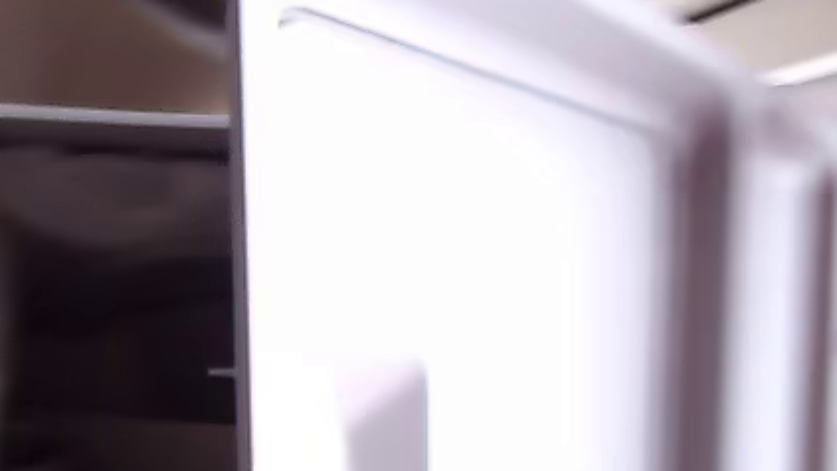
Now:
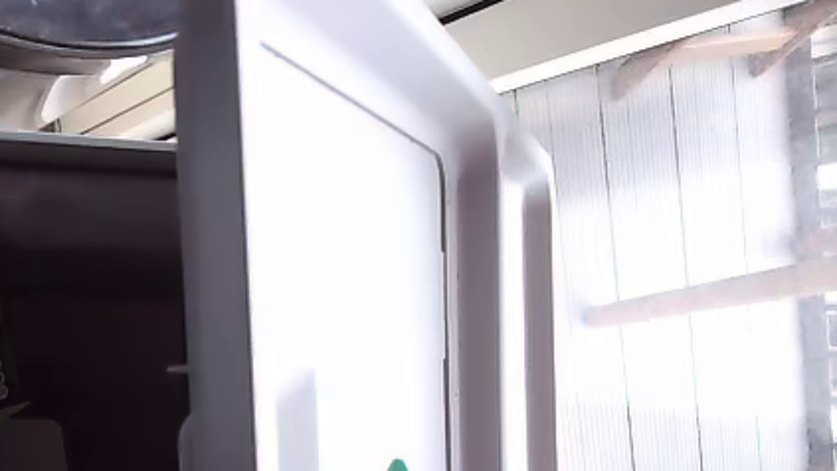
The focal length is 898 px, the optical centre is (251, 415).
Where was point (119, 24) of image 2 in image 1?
hidden
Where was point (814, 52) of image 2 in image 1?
out of view
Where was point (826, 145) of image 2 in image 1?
out of view
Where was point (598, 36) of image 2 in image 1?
out of view
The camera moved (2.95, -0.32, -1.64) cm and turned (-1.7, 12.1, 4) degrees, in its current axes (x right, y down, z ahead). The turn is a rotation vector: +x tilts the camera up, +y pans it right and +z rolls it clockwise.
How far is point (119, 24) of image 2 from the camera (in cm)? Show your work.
Match in image 1: hidden, so can't triangulate
Estimated depth: about 35.5 cm
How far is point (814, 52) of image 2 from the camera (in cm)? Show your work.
Match in image 1: out of view, so can't triangulate
Estimated depth: about 45.4 cm
